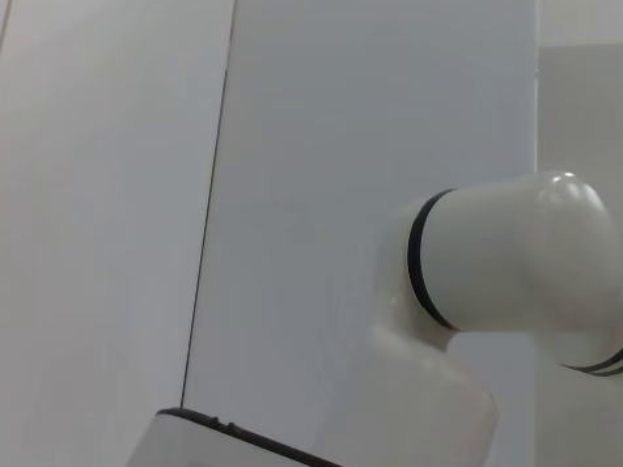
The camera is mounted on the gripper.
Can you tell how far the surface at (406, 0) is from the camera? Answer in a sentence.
The depth is 962 mm.

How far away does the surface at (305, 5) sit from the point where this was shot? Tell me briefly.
Close to 986 mm.

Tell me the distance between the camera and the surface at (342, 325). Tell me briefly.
Roughly 865 mm from the viewpoint.

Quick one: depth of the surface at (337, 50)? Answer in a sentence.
That's 961 mm.

